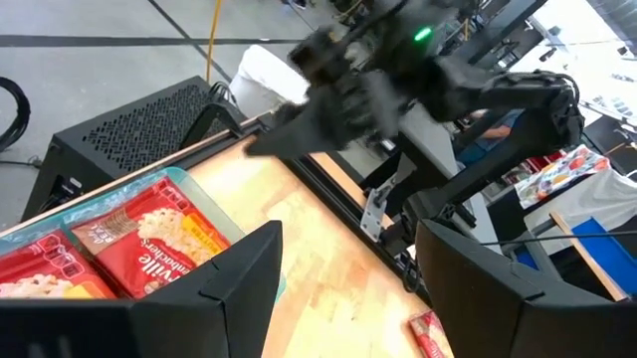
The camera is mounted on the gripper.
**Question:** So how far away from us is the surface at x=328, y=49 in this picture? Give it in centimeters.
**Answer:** 29.0cm

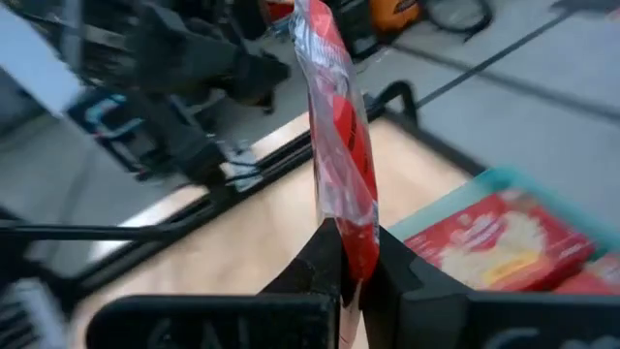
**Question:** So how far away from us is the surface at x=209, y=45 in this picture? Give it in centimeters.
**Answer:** 20.9cm

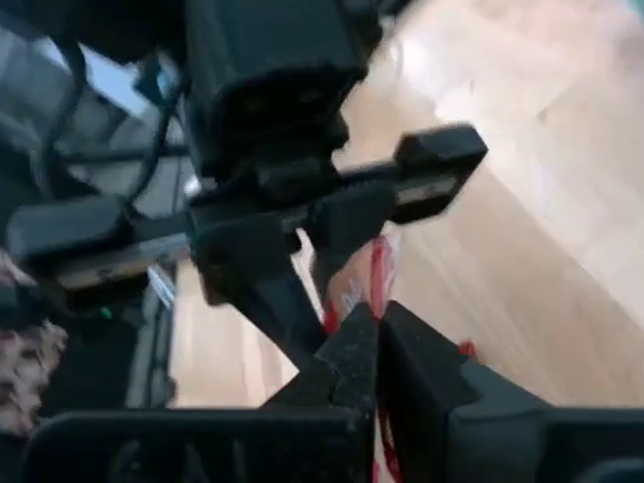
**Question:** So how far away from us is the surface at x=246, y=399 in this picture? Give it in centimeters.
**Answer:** 38.9cm

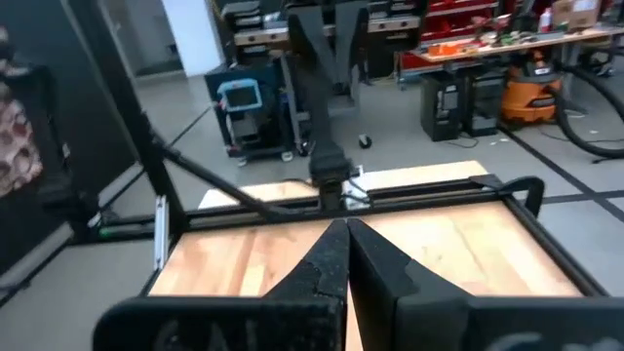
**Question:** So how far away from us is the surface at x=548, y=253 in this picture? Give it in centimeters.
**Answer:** 52.6cm

